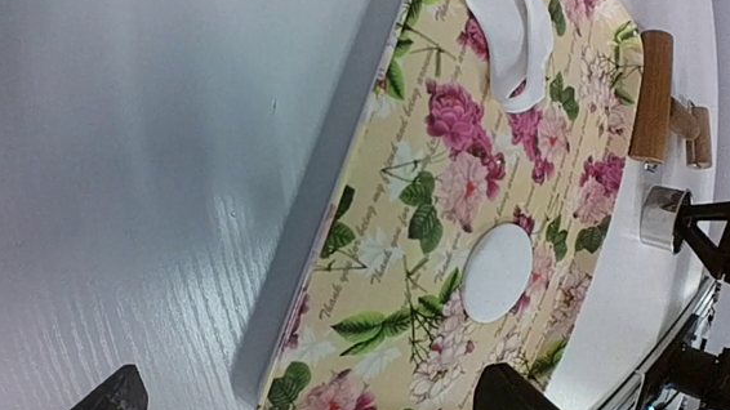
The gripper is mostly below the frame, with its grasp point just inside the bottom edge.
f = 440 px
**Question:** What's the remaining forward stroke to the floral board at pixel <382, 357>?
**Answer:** ~2.8 inches

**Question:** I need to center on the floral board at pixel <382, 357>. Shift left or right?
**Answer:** Right

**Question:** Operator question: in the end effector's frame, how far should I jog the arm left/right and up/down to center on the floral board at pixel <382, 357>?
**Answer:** 1.1 inches right and 2.9 inches down

